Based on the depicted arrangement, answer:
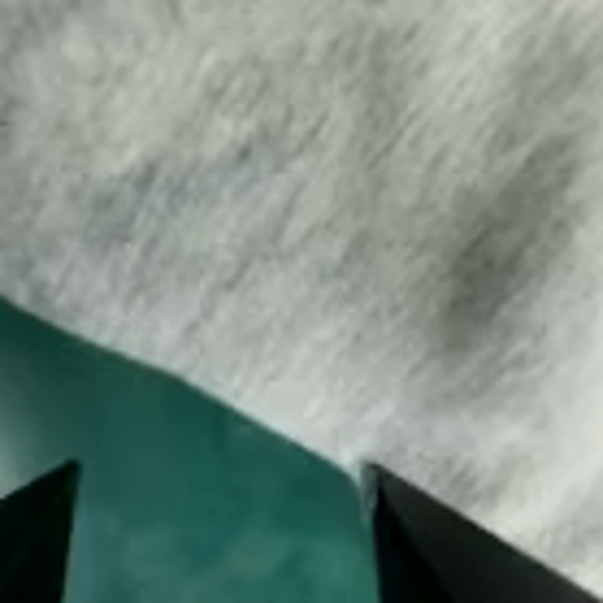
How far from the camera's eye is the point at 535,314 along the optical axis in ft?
0.602

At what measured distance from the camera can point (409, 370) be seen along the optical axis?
7.21 inches

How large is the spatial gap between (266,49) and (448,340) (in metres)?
0.065

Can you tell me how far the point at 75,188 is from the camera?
0.477ft

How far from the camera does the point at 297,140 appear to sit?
151mm

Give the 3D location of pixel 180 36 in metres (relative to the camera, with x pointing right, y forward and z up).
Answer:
(-0.016, 0.137, 0.035)

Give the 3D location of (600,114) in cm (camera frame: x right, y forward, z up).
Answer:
(4.5, 16.3, 2.8)

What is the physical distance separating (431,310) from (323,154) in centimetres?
3.8

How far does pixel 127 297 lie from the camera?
15.9 centimetres

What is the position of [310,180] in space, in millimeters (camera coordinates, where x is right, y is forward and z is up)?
(1, 155, 18)

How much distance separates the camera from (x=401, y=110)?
15.2 centimetres

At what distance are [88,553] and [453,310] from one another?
0.084m

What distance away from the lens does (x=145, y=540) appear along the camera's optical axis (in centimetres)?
20.1

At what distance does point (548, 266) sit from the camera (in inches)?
7.00

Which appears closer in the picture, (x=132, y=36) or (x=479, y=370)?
(x=132, y=36)

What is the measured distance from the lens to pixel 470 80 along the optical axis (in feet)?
0.501

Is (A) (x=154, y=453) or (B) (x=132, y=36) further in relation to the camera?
(A) (x=154, y=453)

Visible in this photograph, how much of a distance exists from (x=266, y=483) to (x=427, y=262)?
0.190ft

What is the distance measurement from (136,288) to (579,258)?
75mm

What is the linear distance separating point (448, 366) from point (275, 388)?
0.031m
